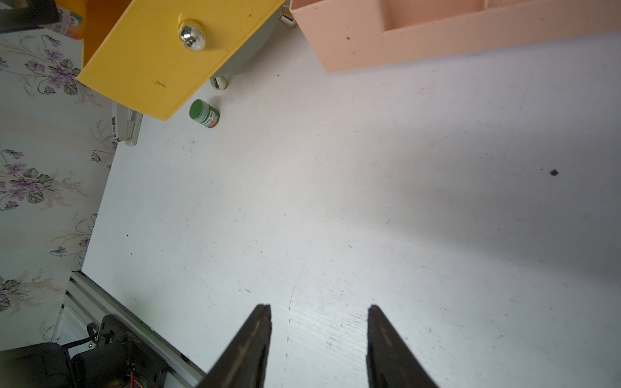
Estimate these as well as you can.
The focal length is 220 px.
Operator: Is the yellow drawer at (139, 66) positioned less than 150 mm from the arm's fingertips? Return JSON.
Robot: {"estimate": false}
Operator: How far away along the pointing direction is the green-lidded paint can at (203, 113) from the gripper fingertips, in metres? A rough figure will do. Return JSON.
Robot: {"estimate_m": 0.30}
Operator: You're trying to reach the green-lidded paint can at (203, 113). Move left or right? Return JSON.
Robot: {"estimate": "left"}
